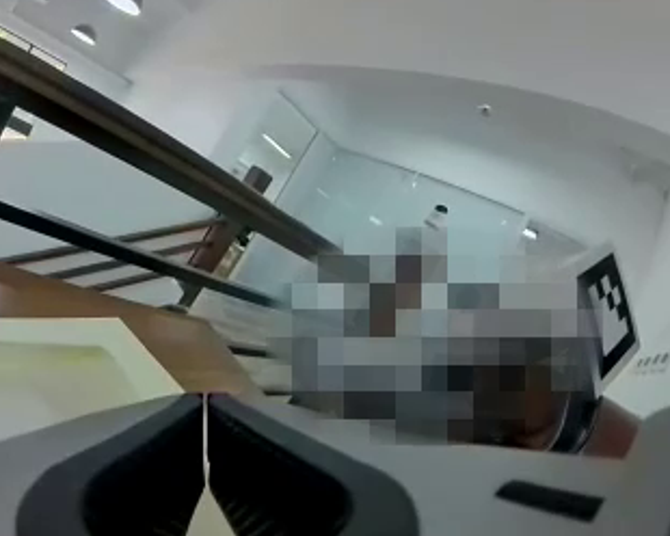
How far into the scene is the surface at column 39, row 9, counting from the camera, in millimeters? Depth: 2600 millimeters.
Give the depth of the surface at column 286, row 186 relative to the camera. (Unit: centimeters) Roughly 404.1 centimeters from the viewpoint.
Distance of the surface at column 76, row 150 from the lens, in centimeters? 133.3 centimeters or so.
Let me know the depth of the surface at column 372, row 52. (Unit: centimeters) It's 213.9 centimeters away.
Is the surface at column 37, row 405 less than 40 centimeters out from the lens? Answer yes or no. Yes.
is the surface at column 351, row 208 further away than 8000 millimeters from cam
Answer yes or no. No.
